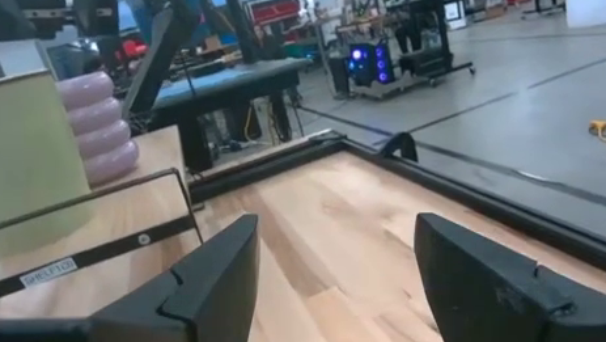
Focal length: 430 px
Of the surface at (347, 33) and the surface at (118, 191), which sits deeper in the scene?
surface at (347, 33)
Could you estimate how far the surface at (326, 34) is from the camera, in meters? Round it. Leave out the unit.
5.2
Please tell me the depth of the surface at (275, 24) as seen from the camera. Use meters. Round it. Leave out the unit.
5.1
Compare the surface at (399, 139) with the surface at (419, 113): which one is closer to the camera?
surface at (399, 139)
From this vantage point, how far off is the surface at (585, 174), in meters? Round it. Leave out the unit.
2.2
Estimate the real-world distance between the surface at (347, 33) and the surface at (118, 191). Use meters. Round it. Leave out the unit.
5.1
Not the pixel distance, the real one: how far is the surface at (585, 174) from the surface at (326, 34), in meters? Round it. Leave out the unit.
3.6
